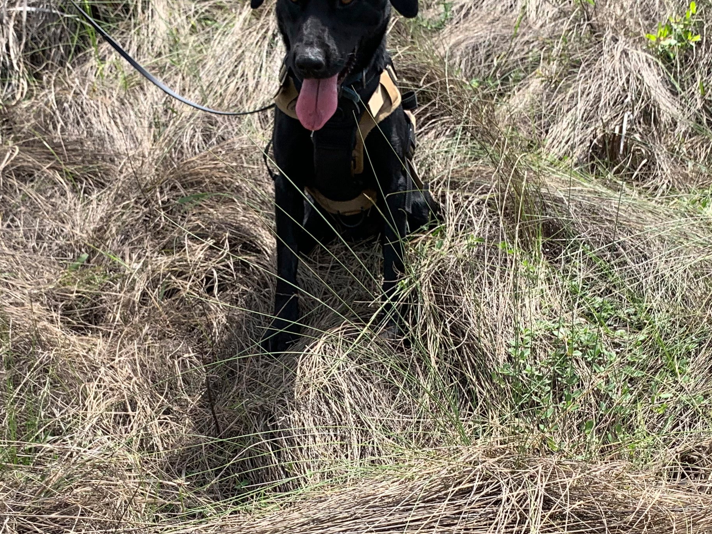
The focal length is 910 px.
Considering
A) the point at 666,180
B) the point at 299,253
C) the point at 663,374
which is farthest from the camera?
the point at 666,180

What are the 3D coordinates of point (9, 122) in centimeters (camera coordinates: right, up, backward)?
(-131, 55, -334)

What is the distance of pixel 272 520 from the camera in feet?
5.39

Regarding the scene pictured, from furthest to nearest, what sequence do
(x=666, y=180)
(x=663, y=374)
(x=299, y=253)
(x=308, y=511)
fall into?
1. (x=666, y=180)
2. (x=299, y=253)
3. (x=663, y=374)
4. (x=308, y=511)

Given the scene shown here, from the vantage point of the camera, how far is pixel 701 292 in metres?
2.44

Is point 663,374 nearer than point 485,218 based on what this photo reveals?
Yes

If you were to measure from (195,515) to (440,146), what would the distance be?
4.97 ft

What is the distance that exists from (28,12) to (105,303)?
1.57m

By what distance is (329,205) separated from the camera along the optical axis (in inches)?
102

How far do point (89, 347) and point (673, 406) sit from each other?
4.85 ft

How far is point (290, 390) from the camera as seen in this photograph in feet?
7.68

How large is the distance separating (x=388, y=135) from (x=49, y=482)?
122cm

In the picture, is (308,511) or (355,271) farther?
(355,271)

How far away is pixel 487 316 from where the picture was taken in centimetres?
244

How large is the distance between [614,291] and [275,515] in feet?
4.28

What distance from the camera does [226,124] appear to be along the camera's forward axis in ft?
10.7

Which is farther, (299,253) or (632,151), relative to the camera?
(632,151)

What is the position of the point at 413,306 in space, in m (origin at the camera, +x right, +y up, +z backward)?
(0.15, -0.11, -2.51)

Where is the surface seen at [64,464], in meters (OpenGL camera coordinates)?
(-0.68, -0.46, -2.09)

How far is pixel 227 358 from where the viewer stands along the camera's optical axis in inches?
95.9

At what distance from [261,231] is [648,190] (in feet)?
4.22

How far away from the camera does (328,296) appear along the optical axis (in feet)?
8.79

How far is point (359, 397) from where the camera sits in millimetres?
2294
